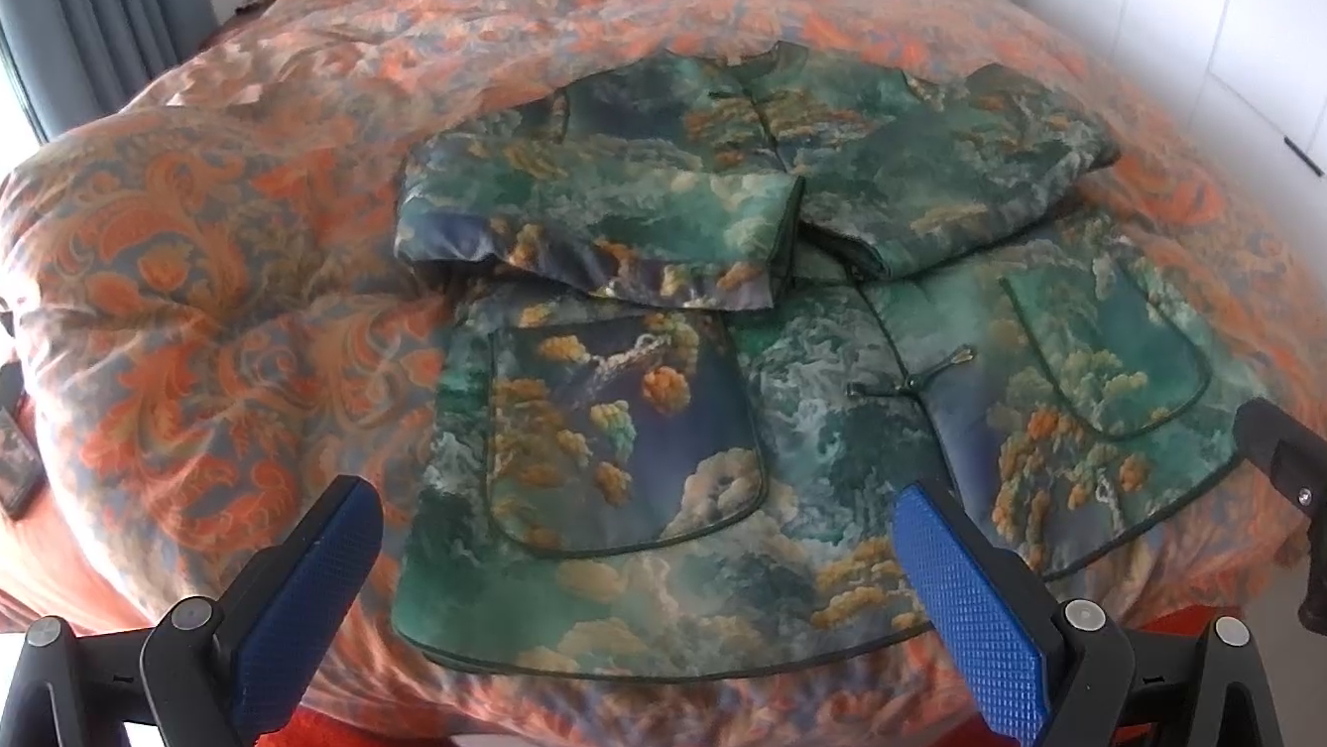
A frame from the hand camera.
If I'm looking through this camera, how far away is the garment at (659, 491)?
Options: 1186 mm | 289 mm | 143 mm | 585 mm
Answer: 289 mm
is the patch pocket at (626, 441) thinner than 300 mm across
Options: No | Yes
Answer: Yes
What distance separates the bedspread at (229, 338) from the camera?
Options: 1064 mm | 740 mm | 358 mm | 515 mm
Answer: 358 mm
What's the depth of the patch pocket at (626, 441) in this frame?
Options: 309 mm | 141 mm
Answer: 309 mm
